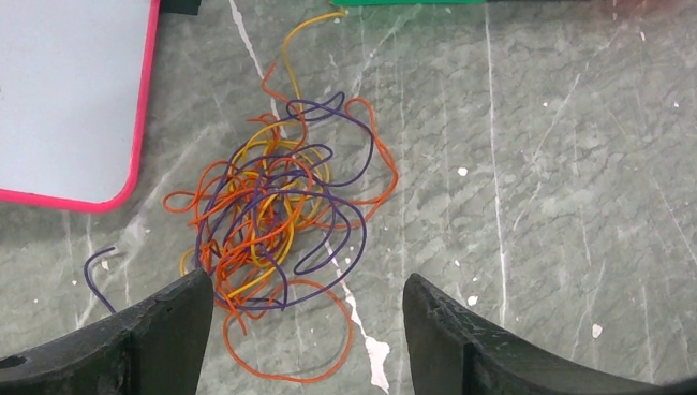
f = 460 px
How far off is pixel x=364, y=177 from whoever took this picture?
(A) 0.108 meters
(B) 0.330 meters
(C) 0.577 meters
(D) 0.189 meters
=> (B)
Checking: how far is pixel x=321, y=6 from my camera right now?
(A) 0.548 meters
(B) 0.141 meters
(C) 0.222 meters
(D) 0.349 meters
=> (D)
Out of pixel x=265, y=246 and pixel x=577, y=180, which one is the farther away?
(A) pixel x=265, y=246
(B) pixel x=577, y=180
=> (B)
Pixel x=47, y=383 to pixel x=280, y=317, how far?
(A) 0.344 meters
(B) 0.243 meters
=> (B)
